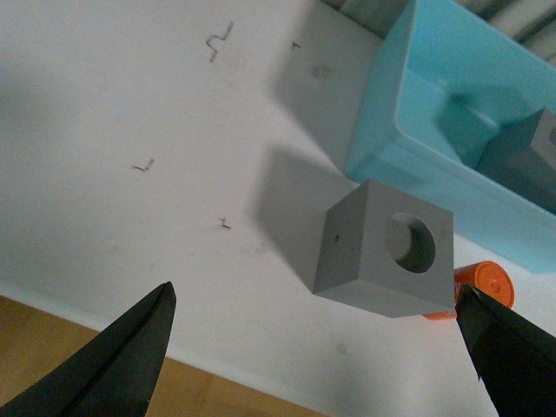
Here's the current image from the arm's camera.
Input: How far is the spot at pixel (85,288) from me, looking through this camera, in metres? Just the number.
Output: 0.26
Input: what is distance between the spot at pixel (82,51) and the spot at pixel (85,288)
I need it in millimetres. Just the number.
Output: 232
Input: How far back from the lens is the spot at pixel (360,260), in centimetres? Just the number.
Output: 26
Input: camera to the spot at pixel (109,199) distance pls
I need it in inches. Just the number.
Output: 12
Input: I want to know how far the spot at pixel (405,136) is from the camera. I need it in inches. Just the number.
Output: 12
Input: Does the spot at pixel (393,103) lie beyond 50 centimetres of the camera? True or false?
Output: false
